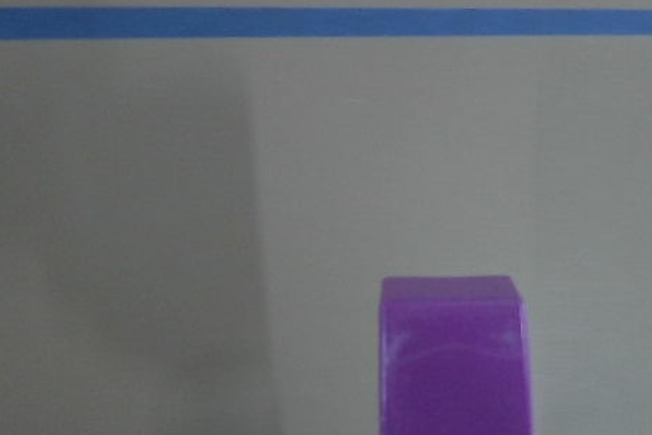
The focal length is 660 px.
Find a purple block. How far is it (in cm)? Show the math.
Position in the image: (455, 368)
Opposite edges: (382, 409), (530, 408)
Span in the image = sqrt((530 - 382)^2 + (409 - 408)^2) = 148 px
True span: about 3.1 cm
Depth = focal length * true span / span in the image = 660 * 3.1 / 148 = 13.8 cm
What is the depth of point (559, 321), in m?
0.274
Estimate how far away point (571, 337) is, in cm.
27.7
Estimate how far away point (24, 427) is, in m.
0.224
